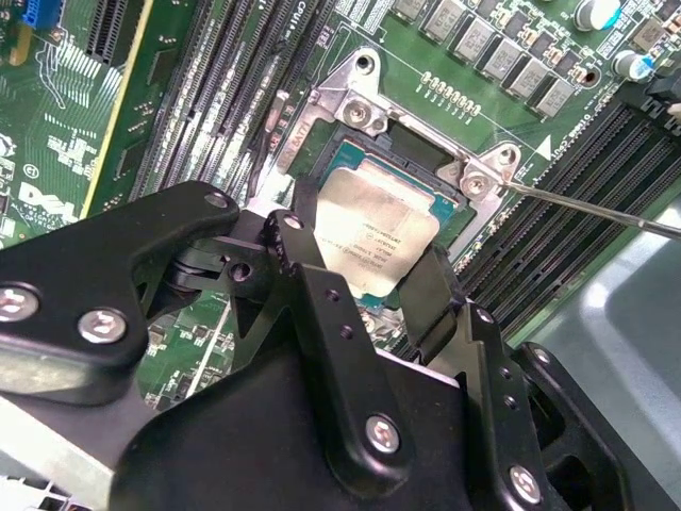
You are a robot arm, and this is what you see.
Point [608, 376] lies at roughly fifteen centimetres from the camera.
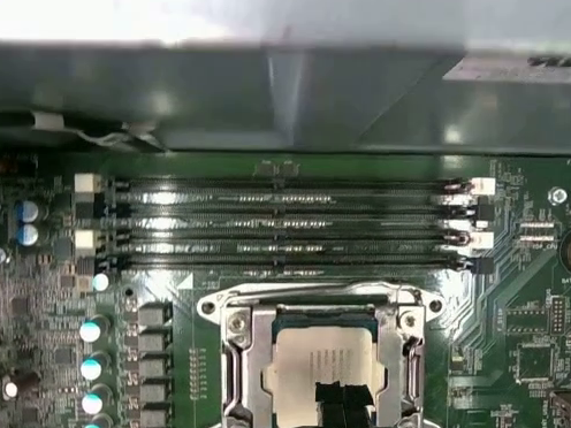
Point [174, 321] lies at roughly nineteen centimetres from the camera.
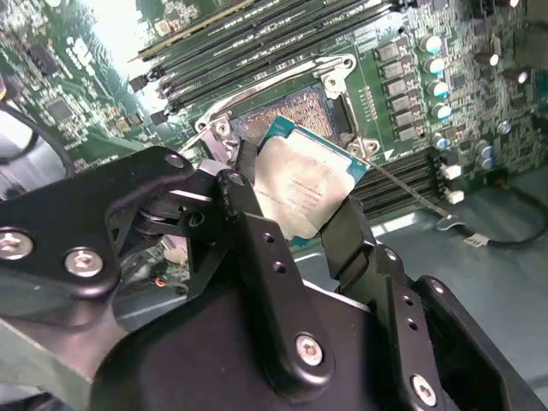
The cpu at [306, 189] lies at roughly fourteen centimetres from the camera.
